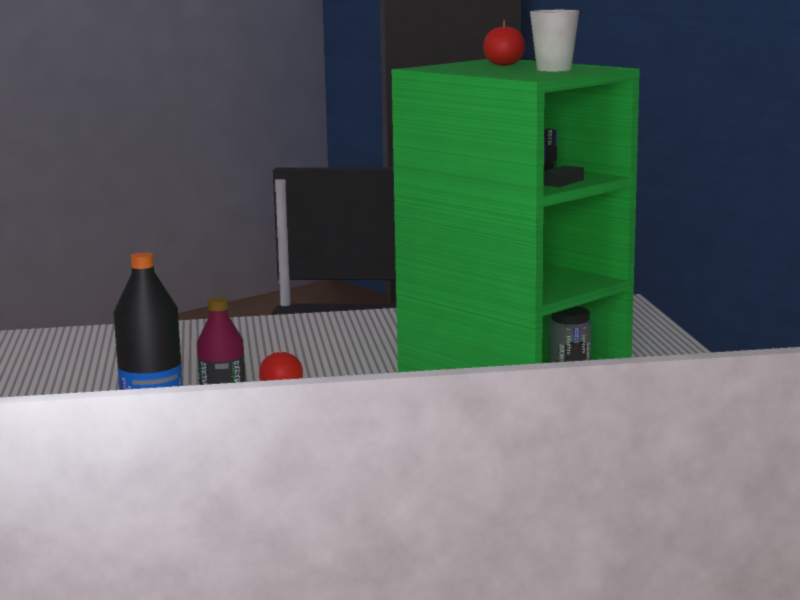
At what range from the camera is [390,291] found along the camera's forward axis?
16.419ft

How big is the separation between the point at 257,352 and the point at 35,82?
283.3cm

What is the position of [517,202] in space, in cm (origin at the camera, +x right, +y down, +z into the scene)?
(17.4, -14.5, 203.5)

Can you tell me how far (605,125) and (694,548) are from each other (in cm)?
80.0

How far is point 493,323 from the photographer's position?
6.960 ft

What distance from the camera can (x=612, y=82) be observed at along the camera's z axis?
208.0cm

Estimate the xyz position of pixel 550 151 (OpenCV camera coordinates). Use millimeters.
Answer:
(236, -233, 2155)

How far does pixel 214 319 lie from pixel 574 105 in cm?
67.6

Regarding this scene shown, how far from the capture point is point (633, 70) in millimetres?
2109

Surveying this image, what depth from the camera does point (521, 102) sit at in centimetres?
199.1

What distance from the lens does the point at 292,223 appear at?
3.829 m

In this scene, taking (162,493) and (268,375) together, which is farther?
(268,375)

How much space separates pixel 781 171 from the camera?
13.703 feet

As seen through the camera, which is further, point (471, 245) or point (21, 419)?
point (471, 245)

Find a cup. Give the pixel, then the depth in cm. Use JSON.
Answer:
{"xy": [554, 38], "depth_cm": 208.9}

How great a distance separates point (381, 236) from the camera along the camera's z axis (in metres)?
3.820

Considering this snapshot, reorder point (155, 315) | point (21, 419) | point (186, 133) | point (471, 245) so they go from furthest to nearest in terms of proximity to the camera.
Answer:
point (186, 133)
point (471, 245)
point (155, 315)
point (21, 419)

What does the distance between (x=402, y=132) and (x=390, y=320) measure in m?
0.564
